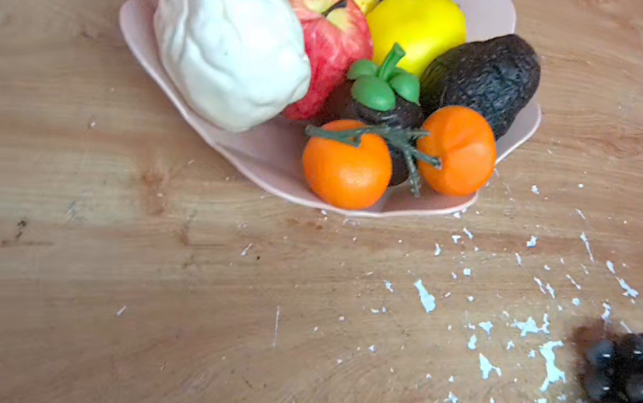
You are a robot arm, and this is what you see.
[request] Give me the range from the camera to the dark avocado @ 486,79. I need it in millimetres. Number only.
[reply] 280
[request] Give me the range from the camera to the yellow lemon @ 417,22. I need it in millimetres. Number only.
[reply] 318
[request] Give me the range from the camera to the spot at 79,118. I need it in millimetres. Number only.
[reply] 307
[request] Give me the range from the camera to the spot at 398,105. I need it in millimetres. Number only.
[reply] 277
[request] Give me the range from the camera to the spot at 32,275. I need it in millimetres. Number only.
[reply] 265
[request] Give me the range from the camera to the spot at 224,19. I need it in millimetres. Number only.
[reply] 229
